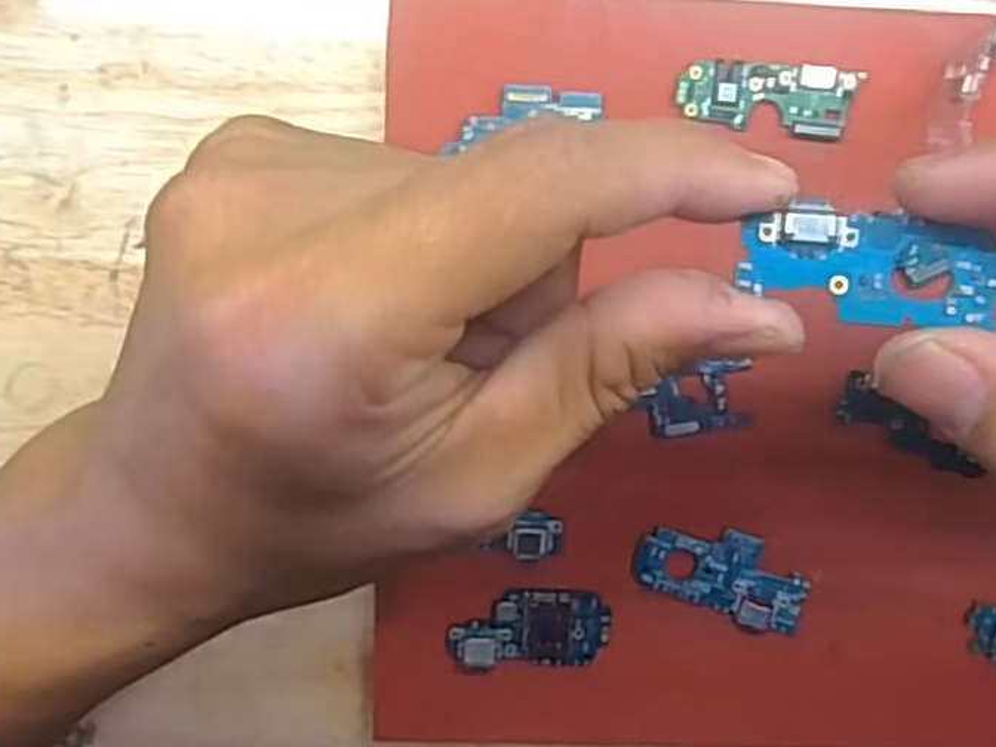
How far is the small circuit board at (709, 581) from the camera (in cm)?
26.3
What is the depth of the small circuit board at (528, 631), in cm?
26.2
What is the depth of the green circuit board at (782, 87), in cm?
24.8
